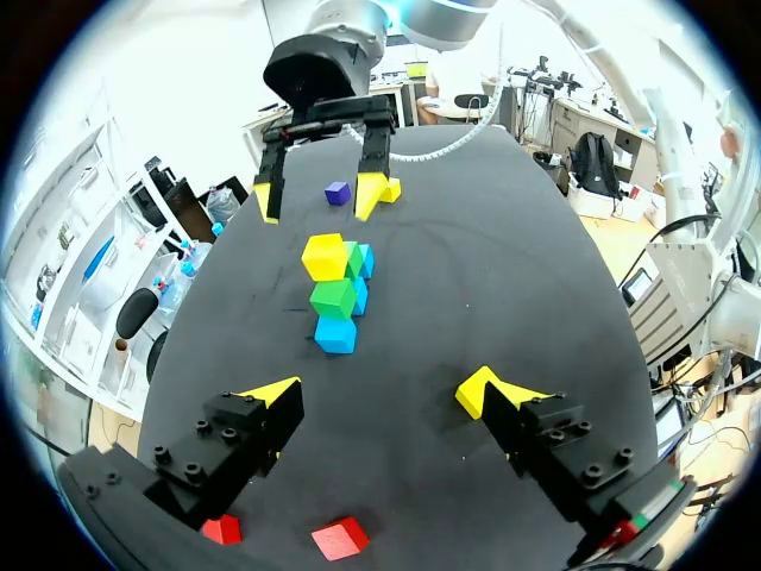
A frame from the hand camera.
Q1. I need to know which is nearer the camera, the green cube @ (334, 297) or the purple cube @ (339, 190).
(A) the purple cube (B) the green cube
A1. B

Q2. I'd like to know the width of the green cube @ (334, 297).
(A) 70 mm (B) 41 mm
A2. B

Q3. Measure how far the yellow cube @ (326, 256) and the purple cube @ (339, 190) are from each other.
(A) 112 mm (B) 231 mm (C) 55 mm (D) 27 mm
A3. B

